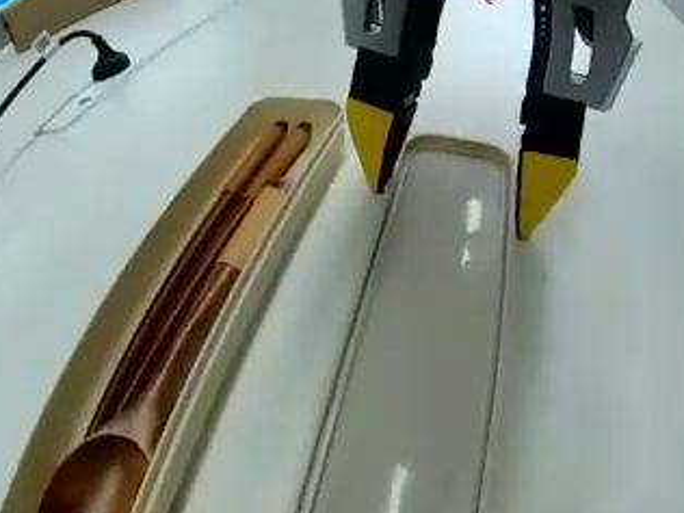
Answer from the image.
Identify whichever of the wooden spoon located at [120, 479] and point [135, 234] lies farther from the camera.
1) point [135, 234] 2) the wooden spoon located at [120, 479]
1
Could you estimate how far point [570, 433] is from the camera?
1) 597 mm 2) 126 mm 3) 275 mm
2
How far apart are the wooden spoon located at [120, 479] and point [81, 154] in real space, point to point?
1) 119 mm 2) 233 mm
2
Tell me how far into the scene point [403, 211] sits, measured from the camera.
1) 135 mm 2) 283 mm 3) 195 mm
3
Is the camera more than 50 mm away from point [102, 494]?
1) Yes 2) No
1
